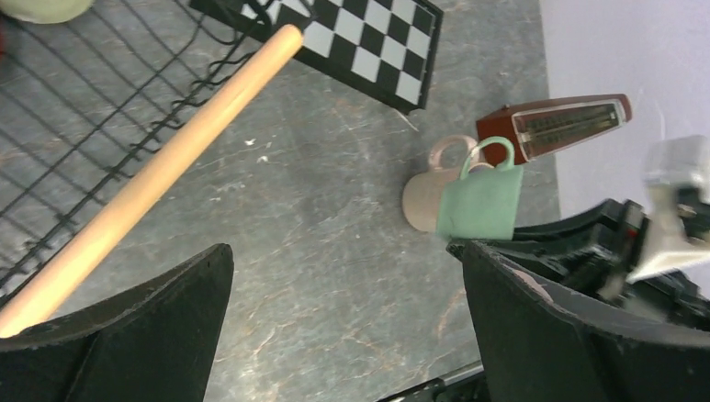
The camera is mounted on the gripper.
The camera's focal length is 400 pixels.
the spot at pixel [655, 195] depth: 209 mm.
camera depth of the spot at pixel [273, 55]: 268 mm.
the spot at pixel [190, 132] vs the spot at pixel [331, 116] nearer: The spot at pixel [190, 132].
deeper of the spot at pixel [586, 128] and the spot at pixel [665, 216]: The spot at pixel [586, 128].
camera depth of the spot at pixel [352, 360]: 515 mm.
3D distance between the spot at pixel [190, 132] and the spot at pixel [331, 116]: 294 mm.
